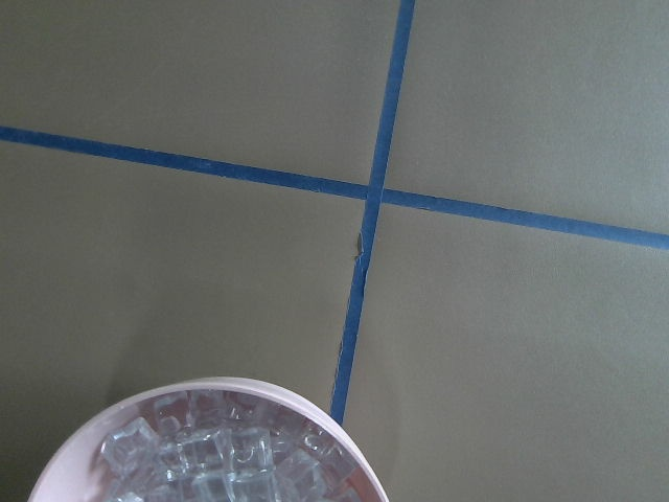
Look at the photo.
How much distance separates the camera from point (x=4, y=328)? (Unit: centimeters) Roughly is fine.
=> Point (x=4, y=328) sits about 35 cm away.
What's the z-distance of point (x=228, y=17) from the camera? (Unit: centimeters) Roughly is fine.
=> Somewhere near 34 cm.
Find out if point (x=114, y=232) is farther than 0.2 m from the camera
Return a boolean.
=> true
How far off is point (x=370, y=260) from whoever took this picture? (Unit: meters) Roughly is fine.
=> Somewhere near 0.34 m.
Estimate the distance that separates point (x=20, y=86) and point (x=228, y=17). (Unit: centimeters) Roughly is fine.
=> Roughly 16 cm.
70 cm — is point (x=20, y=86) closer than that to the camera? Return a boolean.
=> true
